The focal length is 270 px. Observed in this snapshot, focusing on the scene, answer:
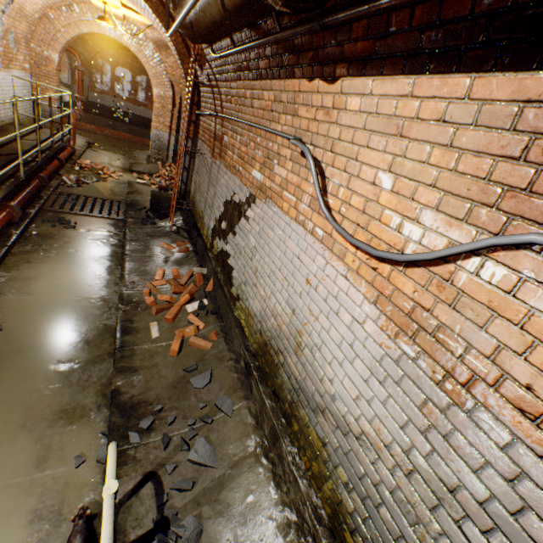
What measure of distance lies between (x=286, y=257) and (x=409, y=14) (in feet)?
6.05

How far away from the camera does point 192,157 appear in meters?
7.08

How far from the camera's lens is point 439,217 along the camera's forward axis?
1338 mm

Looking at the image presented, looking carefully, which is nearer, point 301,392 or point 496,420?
point 496,420

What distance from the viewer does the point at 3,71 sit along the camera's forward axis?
731 cm

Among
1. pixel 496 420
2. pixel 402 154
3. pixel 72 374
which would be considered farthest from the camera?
pixel 72 374

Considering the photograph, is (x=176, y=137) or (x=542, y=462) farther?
(x=176, y=137)

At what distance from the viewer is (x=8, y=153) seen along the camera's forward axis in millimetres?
5816

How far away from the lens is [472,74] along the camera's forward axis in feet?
3.67

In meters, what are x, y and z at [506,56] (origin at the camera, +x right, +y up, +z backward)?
(0.87, 0.79, -1.00)

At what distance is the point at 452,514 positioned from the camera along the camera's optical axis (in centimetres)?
127

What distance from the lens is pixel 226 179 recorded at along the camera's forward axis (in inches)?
177

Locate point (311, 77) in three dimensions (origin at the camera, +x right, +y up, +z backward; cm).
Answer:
(32, 152, -213)

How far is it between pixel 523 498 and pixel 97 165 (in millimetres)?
12718

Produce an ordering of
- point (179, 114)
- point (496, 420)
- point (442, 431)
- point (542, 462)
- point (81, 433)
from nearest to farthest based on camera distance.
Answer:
1. point (542, 462)
2. point (496, 420)
3. point (442, 431)
4. point (81, 433)
5. point (179, 114)

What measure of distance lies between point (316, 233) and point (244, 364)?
1839mm

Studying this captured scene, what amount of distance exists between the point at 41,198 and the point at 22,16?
5.63m

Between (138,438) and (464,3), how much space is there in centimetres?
366

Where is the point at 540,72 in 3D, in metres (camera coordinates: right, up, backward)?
(0.92, 0.68, -0.93)

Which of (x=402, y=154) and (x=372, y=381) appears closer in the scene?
(x=402, y=154)

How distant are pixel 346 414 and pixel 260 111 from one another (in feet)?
10.6

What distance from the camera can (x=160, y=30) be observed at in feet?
23.2

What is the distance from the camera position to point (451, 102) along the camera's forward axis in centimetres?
122
